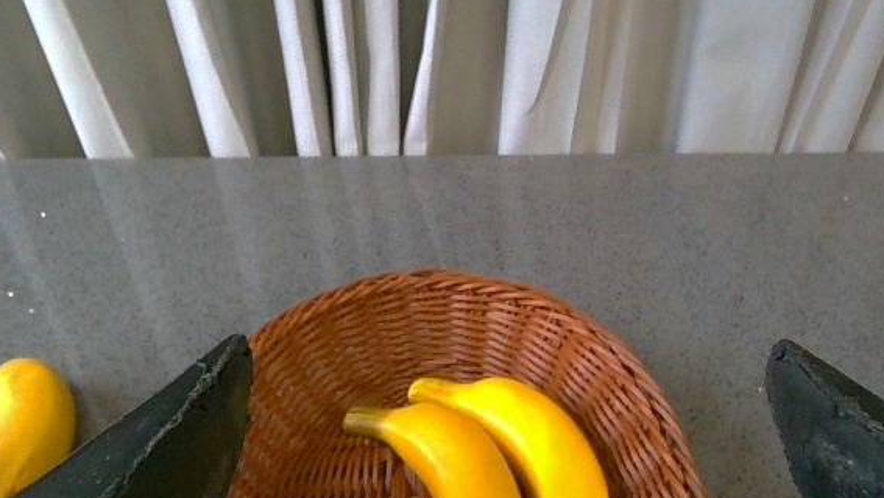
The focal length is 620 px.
Operator: To back off from the banana seen at <27, 397>, should the gripper slide right or left?
Robot: right
Operator: Should the gripper be moved down or up in the picture so that it moves away from the banana seen at <27, 397>?
Robot: up
